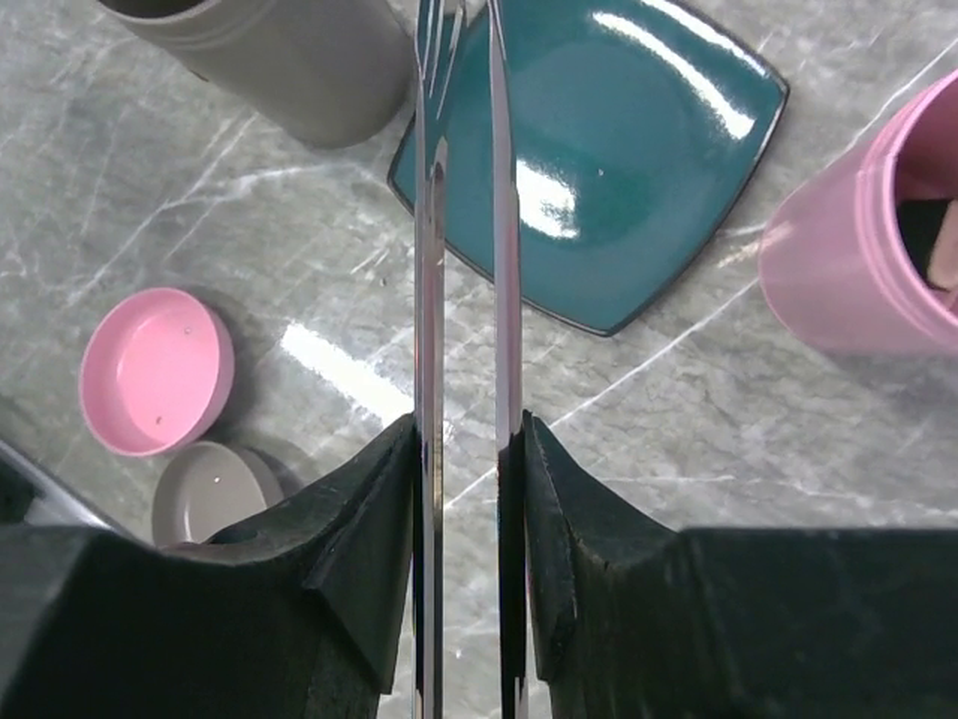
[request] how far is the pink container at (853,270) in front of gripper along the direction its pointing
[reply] ~8.4 cm.
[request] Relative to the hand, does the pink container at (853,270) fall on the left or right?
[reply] Right.
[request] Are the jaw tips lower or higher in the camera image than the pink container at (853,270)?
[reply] Lower.
